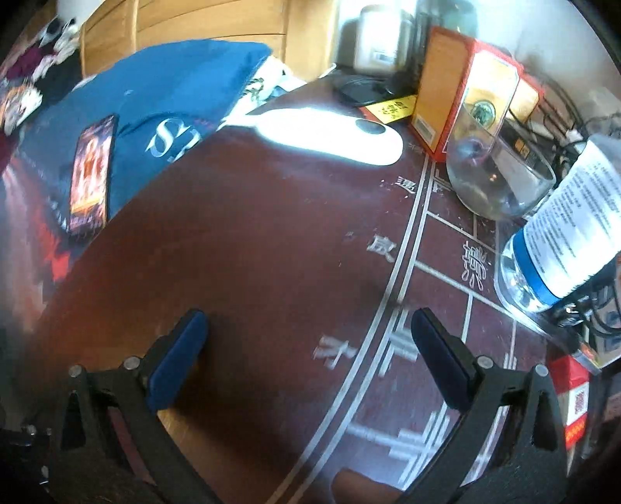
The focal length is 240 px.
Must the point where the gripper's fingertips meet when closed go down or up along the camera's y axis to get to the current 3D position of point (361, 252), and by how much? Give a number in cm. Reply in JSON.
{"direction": "up", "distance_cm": 3.3}

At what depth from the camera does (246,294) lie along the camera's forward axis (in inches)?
5.16

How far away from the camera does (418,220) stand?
0.569 ft

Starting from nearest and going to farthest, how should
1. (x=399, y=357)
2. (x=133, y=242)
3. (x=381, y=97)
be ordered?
(x=399, y=357)
(x=133, y=242)
(x=381, y=97)

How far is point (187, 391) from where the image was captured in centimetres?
9.7

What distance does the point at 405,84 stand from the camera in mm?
246

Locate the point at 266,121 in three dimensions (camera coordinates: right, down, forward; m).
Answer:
(-0.038, -0.122, 0.206)

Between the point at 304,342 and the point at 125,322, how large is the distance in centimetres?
11.1

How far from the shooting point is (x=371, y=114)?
255mm

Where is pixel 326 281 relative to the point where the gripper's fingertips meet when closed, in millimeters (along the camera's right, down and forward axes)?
(11, -16, 11)

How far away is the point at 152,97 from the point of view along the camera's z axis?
0.673ft

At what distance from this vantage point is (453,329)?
127mm

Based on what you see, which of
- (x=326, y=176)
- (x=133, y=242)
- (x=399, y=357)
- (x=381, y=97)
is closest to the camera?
(x=399, y=357)

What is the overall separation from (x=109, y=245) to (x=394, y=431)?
8.88 inches

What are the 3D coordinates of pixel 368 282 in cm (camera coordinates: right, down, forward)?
(3.8, 2.2, 14.1)

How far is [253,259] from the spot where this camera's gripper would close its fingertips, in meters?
0.05

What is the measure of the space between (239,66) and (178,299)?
29.8 cm

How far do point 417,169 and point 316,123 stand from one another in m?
0.11

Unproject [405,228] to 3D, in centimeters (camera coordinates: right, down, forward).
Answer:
(7.4, -1.3, 16.7)

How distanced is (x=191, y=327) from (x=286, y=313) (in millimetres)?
52

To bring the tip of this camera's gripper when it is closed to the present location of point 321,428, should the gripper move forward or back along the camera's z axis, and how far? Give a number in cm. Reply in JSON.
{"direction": "back", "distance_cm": 3.6}

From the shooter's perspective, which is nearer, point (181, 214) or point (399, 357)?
point (399, 357)

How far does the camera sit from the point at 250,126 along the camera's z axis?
0.737 ft

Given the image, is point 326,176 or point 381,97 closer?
point 326,176

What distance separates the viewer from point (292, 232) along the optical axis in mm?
157

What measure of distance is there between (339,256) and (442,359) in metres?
0.09
